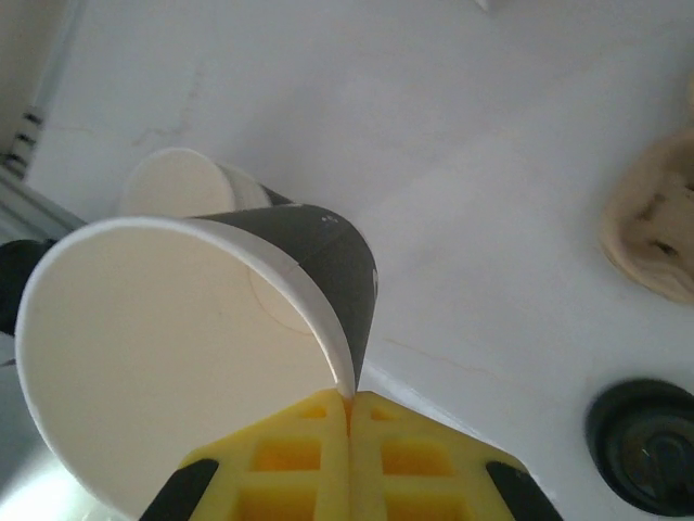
Give me the range from the camera to the coffee cup @ (184, 358).
Roughly 5.7 inches.

Say the depth of the surface at (517, 113).
Roughly 14.2 inches.

Let me check the distance from the surface at (352, 474) to the coffee cup @ (184, 358).
Roughly 4.0 inches.

the surface at (48, 341) or the surface at (352, 474) nearer to camera
The surface at (352, 474).

From this vantage point, how far off is the surface at (303, 149)?
Roughly 16.7 inches.

What distance is the surface at (253, 17) from the camera at?
Roughly 17.3 inches.

Who's farther from the camera here, the surface at (34, 391) or the surface at (257, 92)?
The surface at (257, 92).

Could you tell me how far apart the surface at (517, 113) and the surface at (303, 149) really are?
Roughly 7.9 inches.

